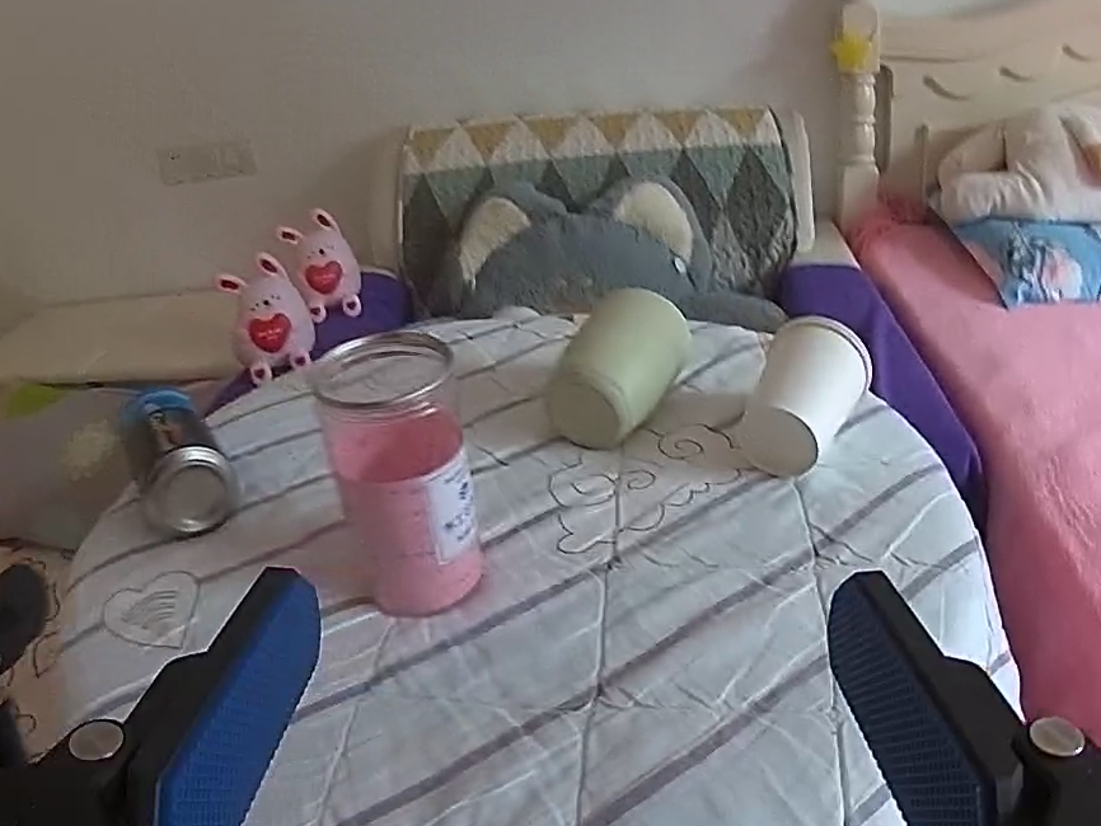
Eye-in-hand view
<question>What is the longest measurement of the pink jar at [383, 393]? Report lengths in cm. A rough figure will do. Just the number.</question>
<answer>15</answer>
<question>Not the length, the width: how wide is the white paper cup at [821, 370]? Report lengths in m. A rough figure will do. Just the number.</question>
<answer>0.06</answer>
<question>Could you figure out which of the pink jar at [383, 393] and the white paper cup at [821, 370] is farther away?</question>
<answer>white paper cup</answer>
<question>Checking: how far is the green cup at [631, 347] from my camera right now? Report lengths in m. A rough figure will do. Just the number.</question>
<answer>0.53</answer>
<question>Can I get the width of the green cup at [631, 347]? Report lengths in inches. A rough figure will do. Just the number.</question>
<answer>3</answer>
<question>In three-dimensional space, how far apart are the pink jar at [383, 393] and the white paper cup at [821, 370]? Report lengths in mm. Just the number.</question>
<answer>279</answer>
